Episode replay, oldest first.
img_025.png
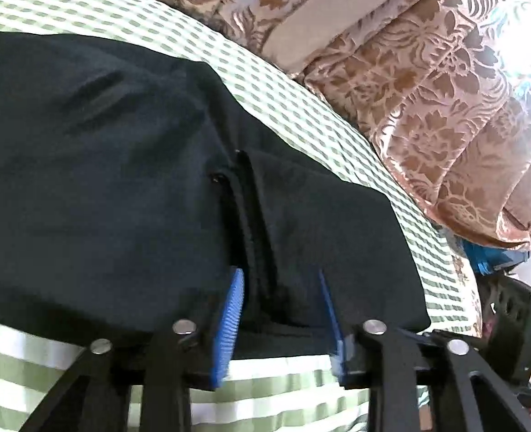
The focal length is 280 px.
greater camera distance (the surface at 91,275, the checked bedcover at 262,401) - The checked bedcover at 262,401
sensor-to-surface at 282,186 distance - 0.225 meters
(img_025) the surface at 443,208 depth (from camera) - 0.692 meters
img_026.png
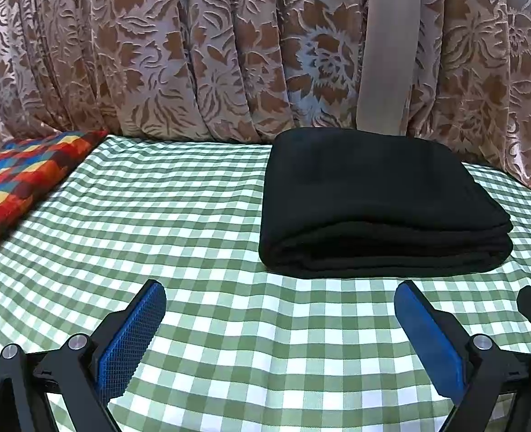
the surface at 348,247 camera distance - 0.254 meters
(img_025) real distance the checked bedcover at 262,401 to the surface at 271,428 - 0.023 meters
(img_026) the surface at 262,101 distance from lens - 0.473 meters
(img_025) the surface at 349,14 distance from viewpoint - 0.378 meters
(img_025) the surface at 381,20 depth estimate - 0.385 meters
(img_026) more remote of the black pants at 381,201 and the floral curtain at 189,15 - The floral curtain
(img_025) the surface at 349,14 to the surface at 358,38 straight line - 0.059 meters
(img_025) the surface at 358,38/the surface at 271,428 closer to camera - The surface at 271,428
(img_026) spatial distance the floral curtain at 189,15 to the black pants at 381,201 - 0.433 meters
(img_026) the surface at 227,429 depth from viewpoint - 0.152 meters
